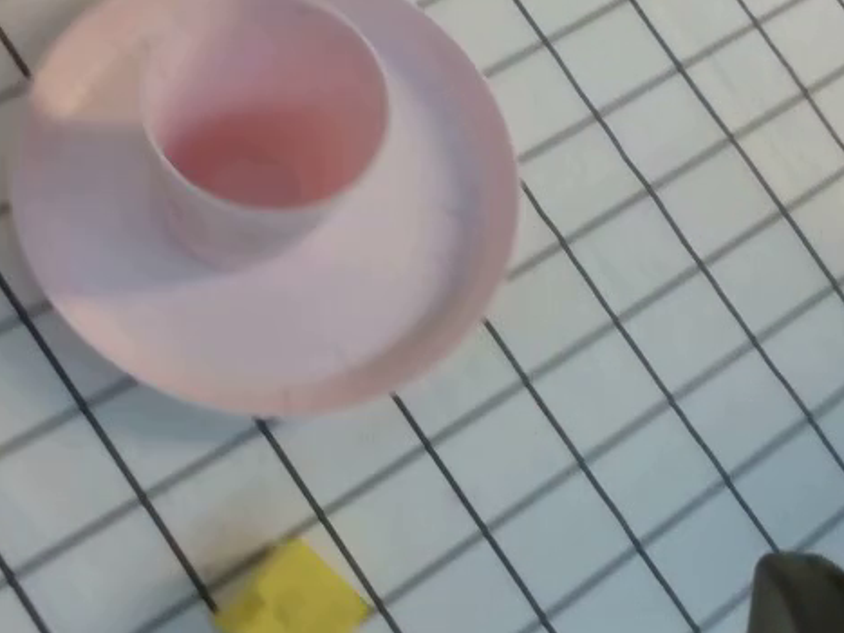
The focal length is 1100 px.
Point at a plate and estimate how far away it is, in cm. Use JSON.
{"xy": [402, 297], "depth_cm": 42.0}
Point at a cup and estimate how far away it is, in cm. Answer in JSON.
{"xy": [264, 127], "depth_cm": 40.5}
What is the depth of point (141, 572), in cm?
36.8
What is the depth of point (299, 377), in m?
0.399
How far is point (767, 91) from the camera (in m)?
0.497
